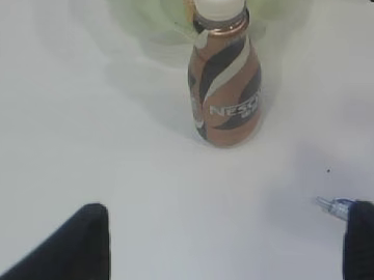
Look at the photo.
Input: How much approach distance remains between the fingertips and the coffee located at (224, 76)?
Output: 24.0 cm
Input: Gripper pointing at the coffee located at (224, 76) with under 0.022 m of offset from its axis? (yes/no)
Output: no
